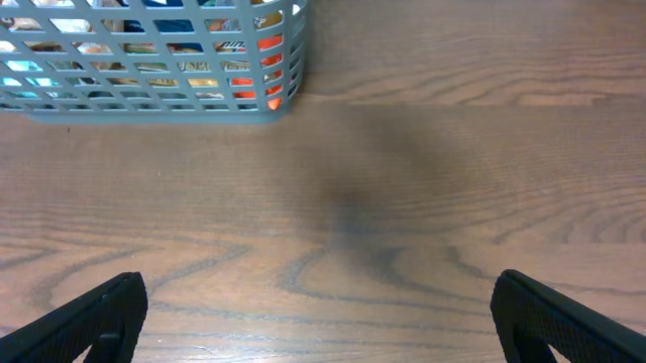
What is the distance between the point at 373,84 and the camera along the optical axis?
1.396 ft

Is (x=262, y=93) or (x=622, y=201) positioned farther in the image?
(x=622, y=201)

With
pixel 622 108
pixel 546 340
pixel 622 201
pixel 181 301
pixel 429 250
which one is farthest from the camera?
pixel 622 108

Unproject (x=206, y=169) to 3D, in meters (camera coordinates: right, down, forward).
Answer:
(-0.129, -0.011, 0.371)

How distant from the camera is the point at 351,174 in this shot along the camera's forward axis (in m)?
0.373

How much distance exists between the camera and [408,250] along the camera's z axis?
0.340m

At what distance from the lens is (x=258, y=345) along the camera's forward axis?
302 millimetres

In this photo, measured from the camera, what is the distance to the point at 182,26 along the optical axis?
0.251 metres

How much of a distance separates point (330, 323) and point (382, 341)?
5.1 cm

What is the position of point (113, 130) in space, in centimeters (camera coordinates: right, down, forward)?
(-24.6, -5.9, 38.7)

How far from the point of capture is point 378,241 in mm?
343

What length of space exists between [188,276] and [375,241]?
0.193 metres

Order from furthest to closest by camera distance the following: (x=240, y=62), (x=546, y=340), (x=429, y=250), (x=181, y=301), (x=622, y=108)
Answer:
1. (x=622, y=108)
2. (x=429, y=250)
3. (x=181, y=301)
4. (x=240, y=62)
5. (x=546, y=340)

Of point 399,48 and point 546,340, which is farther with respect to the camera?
point 399,48

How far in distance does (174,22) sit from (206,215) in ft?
0.617

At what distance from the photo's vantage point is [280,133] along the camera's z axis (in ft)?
1.287

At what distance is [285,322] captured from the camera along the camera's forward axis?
31.0 cm

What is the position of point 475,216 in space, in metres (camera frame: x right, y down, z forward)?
(0.171, 0.040, 0.357)

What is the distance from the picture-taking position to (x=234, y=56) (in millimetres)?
268

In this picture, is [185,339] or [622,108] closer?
[185,339]

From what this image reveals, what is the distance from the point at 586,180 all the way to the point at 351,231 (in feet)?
0.933

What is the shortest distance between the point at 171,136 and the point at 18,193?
16.9 centimetres

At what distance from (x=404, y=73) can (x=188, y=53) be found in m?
0.281
